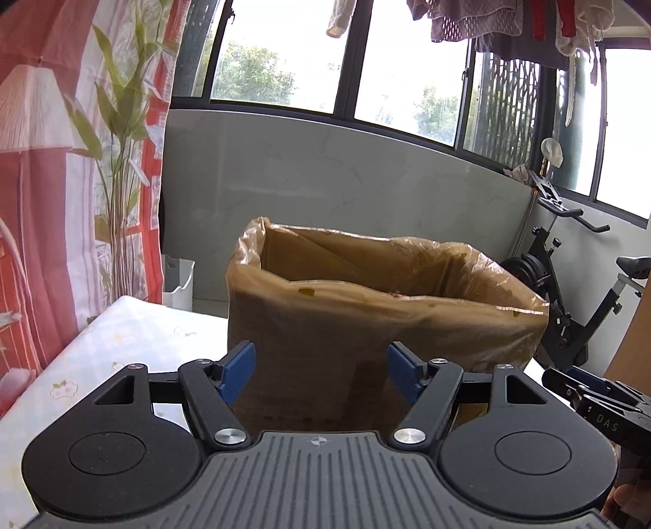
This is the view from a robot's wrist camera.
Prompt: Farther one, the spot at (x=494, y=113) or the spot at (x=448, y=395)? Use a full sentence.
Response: In this photo, of the spot at (x=494, y=113) and the spot at (x=448, y=395), the more distant one is the spot at (x=494, y=113).

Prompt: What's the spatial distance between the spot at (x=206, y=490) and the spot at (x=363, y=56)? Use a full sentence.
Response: Measured in 3D, the distance from the spot at (x=206, y=490) to the spot at (x=363, y=56) is 181.2 centimetres.

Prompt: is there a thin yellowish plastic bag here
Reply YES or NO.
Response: YES

